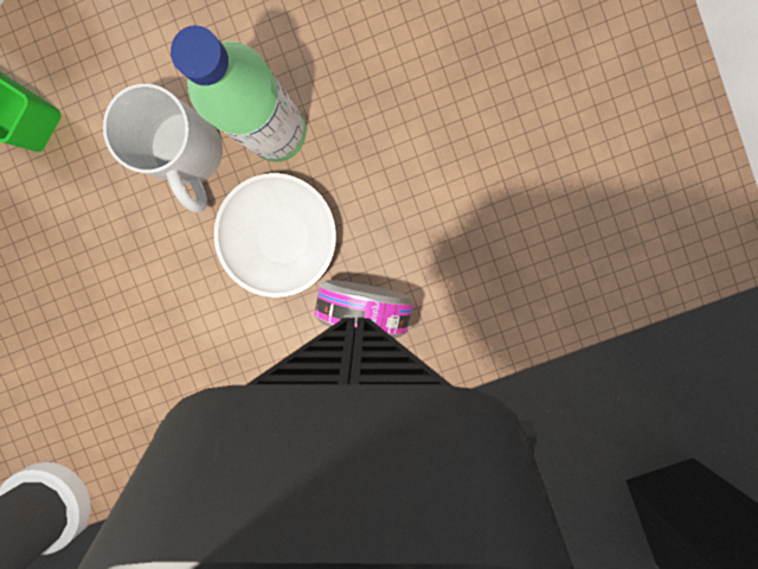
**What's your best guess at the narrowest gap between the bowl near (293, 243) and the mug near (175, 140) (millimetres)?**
12 mm

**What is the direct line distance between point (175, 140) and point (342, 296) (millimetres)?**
235 mm

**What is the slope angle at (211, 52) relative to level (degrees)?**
0°

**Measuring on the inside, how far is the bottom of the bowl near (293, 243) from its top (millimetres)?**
28 mm

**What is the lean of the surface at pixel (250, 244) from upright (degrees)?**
67°

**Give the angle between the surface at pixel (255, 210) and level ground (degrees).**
26°

